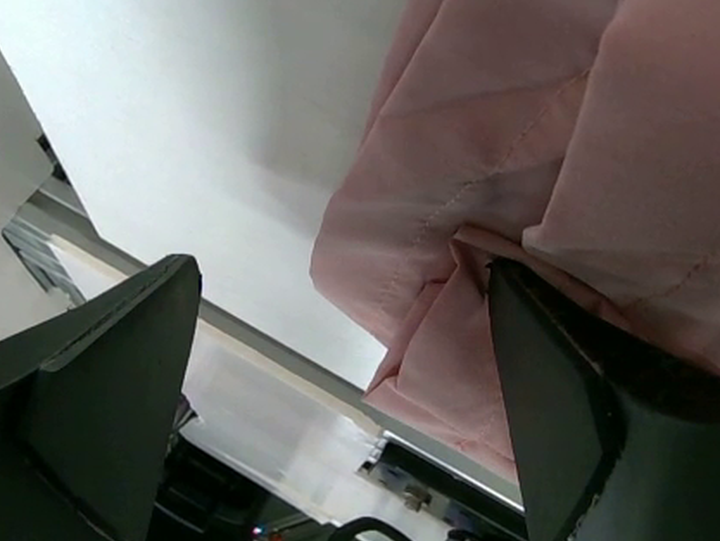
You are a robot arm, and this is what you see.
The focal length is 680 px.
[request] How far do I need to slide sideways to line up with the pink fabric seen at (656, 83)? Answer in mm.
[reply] right by 39 mm
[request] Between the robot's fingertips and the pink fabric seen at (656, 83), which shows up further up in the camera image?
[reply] the pink fabric seen at (656, 83)
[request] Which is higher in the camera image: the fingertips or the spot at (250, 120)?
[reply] the spot at (250, 120)
